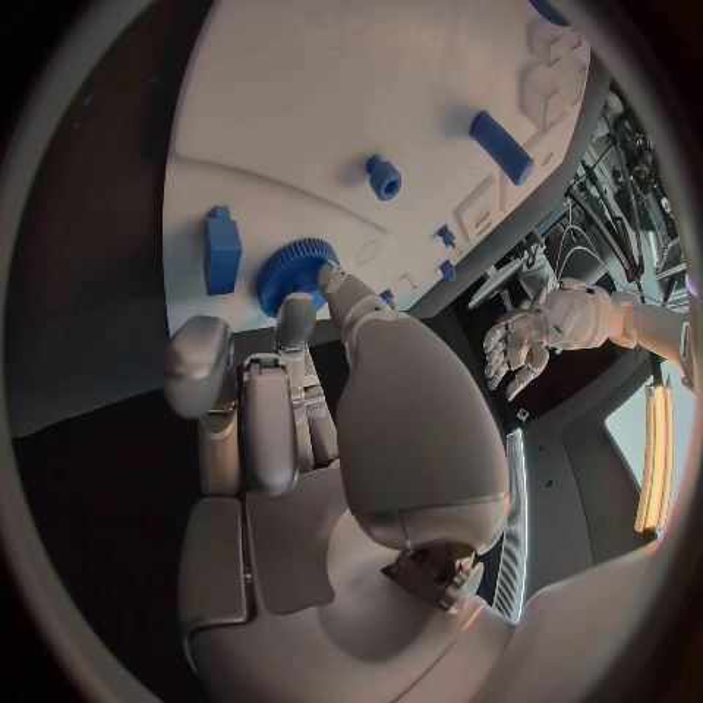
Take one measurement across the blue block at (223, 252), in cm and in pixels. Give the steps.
Real size ≈ 3.2 cm
Opposite edges: (223, 207), (223, 293)
Size in the image = 293 − 207 = 86 px
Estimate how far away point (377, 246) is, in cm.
16.5
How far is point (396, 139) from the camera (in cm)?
7.2
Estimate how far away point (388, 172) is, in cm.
7.2
